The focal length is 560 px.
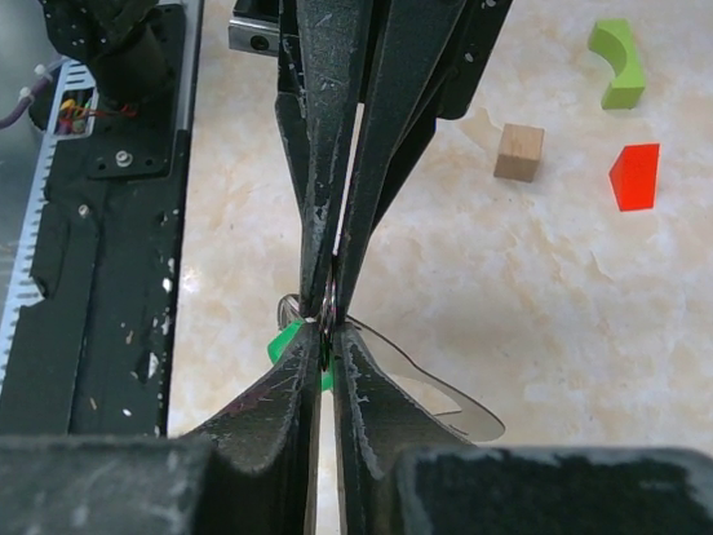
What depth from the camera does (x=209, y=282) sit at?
0.418 metres

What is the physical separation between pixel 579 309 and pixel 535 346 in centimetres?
4.3

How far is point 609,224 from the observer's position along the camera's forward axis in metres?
0.417

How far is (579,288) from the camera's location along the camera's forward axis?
397 millimetres

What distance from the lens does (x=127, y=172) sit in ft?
1.485

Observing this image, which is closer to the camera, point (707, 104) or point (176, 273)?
point (176, 273)

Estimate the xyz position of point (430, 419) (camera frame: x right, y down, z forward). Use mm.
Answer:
(11, 23, 86)

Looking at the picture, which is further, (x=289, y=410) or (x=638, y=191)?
(x=638, y=191)

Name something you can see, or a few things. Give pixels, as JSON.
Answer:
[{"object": "thin keyring", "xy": [468, 414]}]

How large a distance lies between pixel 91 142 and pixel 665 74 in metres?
0.493

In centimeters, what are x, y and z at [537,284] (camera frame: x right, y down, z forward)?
(12.9, 1.2, 40.1)

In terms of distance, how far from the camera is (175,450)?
0.034 meters

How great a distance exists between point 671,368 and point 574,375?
6.3 centimetres

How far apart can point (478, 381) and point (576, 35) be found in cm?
32.9

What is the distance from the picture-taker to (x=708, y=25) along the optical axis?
0.493 metres

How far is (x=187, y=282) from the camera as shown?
419 mm

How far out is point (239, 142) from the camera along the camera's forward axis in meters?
0.471
